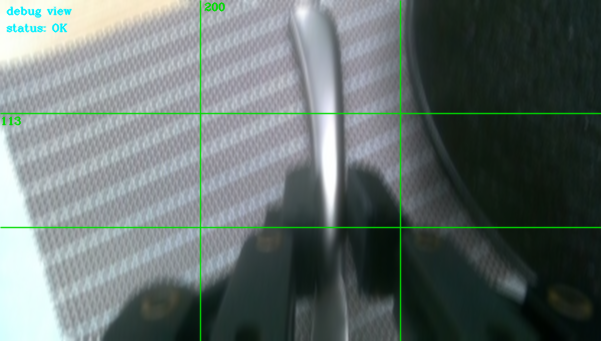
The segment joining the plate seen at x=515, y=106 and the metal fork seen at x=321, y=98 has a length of 7 cm.
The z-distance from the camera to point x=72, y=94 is 11 cm.
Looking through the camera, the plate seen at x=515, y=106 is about 11 cm away.
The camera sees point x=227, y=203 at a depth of 11 cm.
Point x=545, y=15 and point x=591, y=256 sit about 9 cm from each other.
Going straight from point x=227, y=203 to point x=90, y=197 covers 5 cm.
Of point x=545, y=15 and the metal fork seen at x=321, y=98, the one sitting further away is point x=545, y=15.
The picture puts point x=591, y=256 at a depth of 9 cm.
